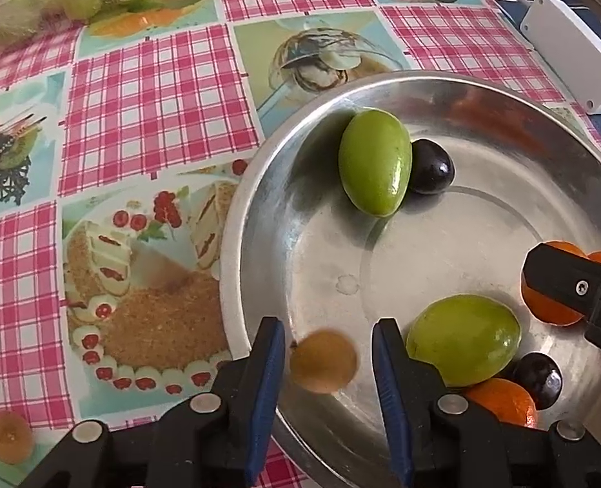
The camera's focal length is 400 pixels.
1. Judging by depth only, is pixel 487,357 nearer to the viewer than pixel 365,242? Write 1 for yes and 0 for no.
1
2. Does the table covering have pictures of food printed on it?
Yes, it has food pictures printed between the checked squares.
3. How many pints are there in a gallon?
Eight pints.
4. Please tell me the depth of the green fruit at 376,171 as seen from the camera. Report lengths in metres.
It's roughly 0.173 m from the lens.
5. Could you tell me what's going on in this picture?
A black gripper holds a small round brown fruit over a metal bowl of green, orange and dark fruits, on a tablecloth with checks and food pictures.
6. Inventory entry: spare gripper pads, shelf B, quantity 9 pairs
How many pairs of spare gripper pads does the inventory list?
The inventory lists 9 pairs of spare gripper pads.
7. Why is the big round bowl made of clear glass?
The bowl isn't clear glass; it's shiny, silver-coloured metal.
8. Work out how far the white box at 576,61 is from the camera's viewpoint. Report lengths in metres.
About 0.239 m.
